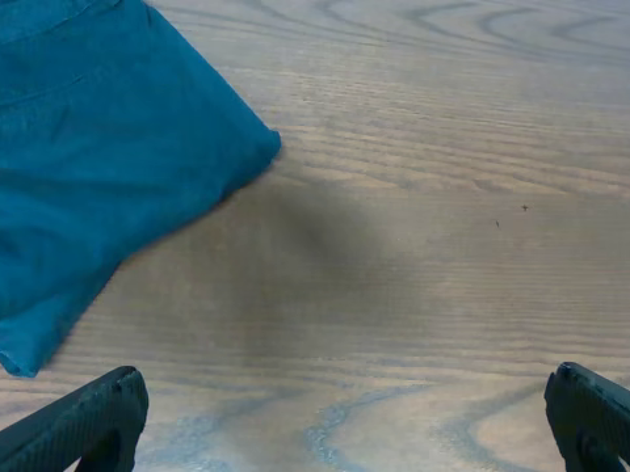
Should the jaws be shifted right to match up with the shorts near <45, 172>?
No.
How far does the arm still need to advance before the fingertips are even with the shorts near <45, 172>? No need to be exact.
0.22 metres.
